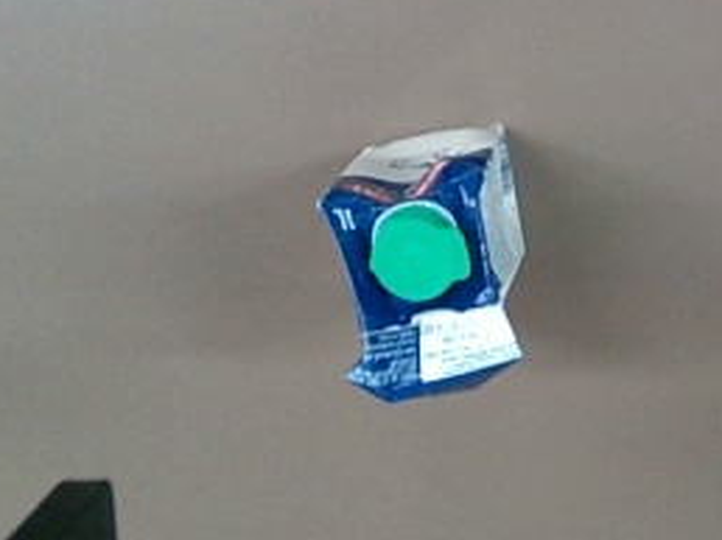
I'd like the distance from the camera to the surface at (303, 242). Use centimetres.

58.3 cm or so.

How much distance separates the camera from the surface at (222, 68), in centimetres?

About 57.0 cm from the camera.

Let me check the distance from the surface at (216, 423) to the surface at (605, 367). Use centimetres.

About 21.0 cm apart.

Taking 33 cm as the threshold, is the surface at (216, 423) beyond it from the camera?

yes

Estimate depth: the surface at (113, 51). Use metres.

0.577 m from the camera.

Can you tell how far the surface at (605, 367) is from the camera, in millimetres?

About 573 mm from the camera.

